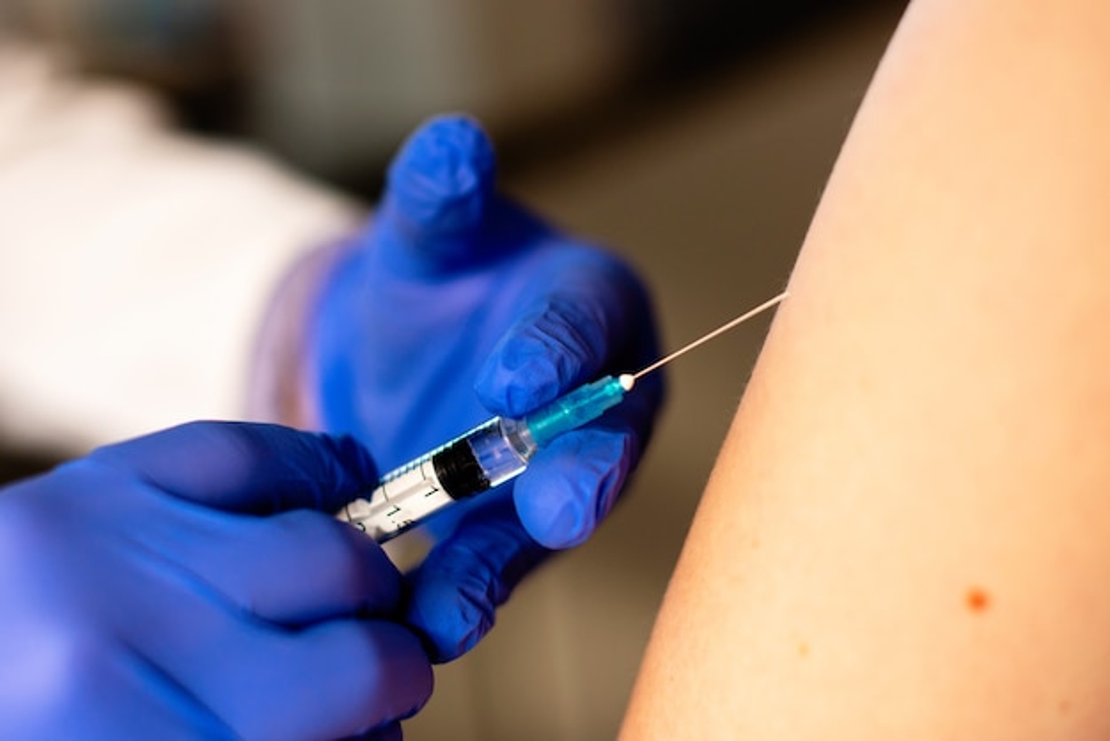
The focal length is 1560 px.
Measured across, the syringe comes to 0.011 m.
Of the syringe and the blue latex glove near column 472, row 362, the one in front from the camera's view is the syringe.
